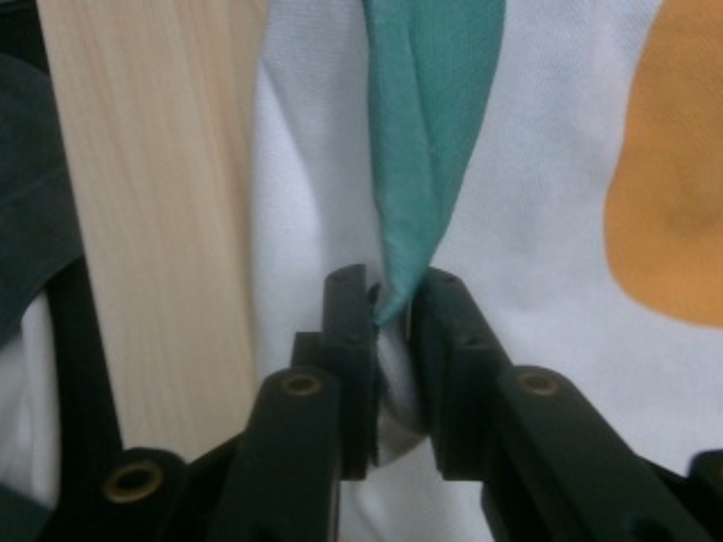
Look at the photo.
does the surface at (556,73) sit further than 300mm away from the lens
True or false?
false
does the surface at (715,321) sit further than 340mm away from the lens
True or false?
false
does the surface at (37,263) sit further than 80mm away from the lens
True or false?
true
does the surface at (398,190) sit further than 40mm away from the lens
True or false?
true
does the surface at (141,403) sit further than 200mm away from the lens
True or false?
false
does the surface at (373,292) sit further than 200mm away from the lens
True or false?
false
